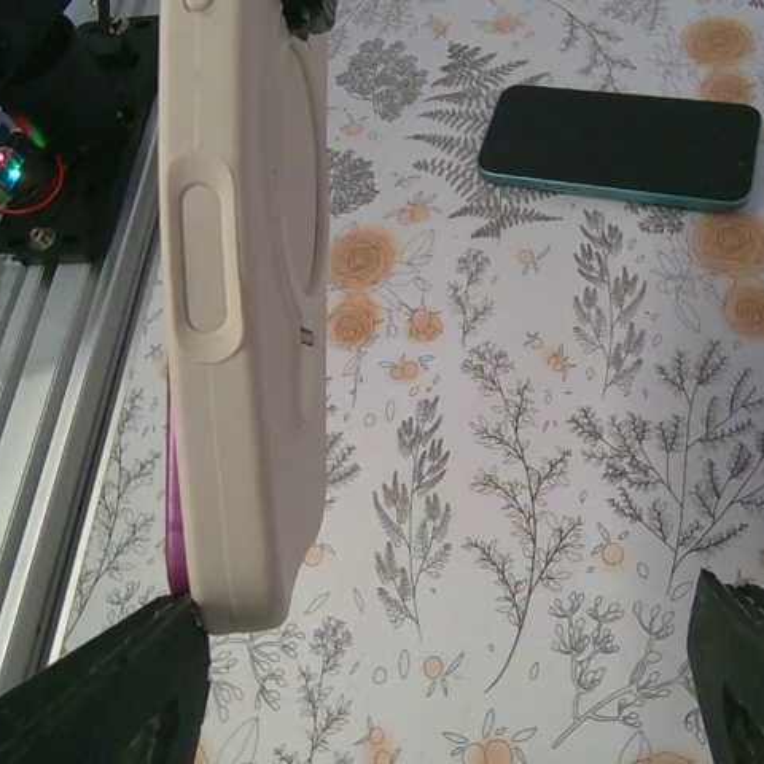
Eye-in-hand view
Prompt: If the gripper pushed the phone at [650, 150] sideways away from itself, which way would the phone slide, left or right, from the camera's view?
Response: Right.

Prompt: On a round trip from its current spot to the phone and back, does the gripper's return leg head left in the camera view?
Response: Yes.

